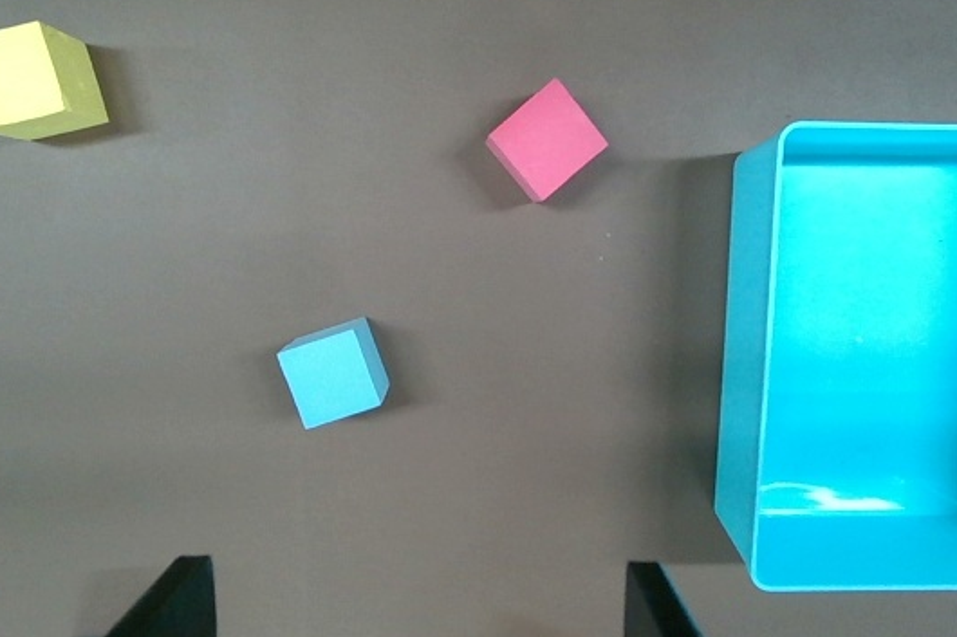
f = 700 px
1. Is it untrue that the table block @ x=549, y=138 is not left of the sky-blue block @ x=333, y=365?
No
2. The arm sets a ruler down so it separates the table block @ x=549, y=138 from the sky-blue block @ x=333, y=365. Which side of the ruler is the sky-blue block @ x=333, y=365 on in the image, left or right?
Left
